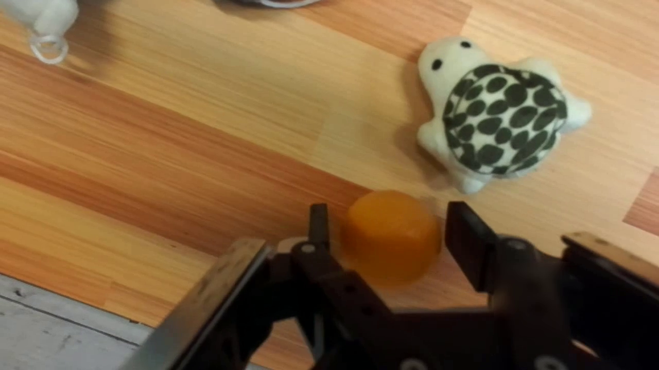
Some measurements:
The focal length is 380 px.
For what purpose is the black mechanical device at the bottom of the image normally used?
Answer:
Grasping and holding objects
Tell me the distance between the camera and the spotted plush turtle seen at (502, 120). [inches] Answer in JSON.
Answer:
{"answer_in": 5.8}
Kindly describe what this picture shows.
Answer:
A black gripper is positioned around a rounded orange object on a wood-patterned surface, with a white toy turtle with a dark-spotted shell nearby and a white object partly visible in the upper left corner.
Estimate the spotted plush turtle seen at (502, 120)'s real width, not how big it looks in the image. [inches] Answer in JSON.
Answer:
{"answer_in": 2.6}
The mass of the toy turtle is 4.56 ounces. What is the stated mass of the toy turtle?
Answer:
4.56 ounces
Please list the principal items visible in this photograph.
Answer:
Turtle toy, orange object, black gripper, partly visible white object, wooden surface
